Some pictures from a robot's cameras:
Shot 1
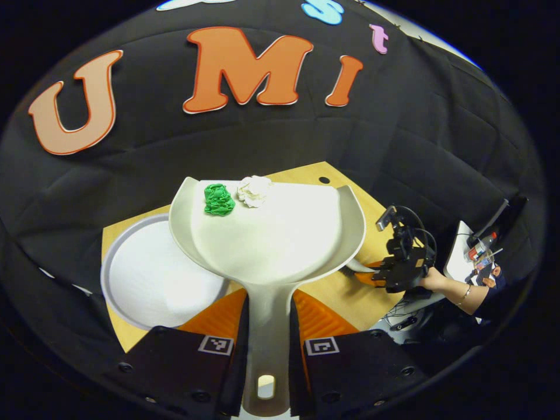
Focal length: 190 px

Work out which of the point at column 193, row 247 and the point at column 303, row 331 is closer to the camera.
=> point at column 303, row 331
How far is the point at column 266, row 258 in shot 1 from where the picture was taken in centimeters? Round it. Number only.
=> 16
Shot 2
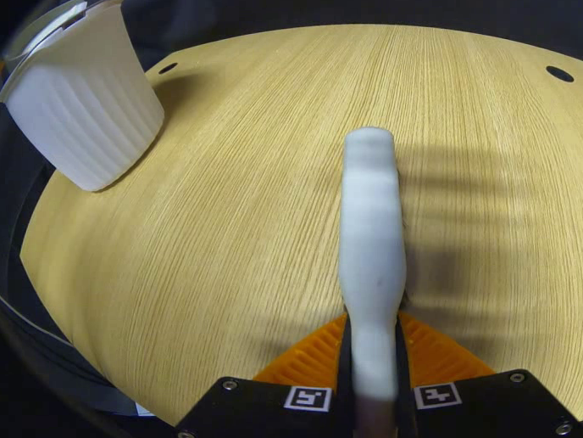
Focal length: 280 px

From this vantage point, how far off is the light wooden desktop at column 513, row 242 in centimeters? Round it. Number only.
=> 13
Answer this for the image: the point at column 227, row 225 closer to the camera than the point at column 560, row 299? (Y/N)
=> N.
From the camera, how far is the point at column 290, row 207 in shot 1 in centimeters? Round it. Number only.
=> 19
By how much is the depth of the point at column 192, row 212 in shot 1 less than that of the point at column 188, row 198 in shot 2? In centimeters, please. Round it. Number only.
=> 5
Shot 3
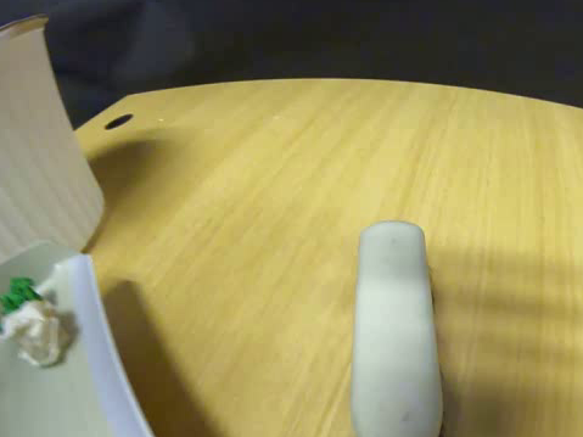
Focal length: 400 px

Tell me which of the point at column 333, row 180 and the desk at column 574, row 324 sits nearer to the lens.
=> desk at column 574, row 324
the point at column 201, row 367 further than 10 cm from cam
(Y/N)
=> Y.
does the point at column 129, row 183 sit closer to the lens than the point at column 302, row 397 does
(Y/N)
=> N.
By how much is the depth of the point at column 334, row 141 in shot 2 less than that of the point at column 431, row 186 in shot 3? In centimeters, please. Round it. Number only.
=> 7
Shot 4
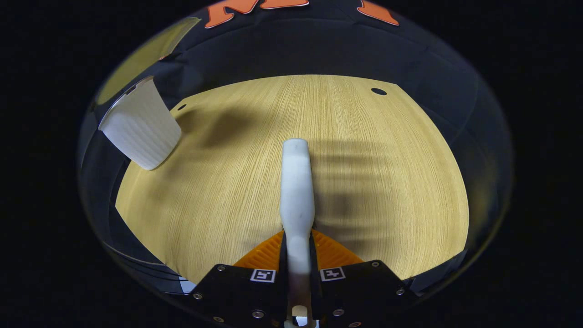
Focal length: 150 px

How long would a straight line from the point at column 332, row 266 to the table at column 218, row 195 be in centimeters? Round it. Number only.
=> 18
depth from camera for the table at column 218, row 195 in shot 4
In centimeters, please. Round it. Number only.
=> 19
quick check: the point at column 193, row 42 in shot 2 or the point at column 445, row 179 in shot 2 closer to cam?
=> point at column 445, row 179 in shot 2
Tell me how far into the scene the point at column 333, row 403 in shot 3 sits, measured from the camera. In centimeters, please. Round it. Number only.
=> 16
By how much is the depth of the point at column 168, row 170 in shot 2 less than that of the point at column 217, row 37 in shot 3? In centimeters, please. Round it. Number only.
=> 22
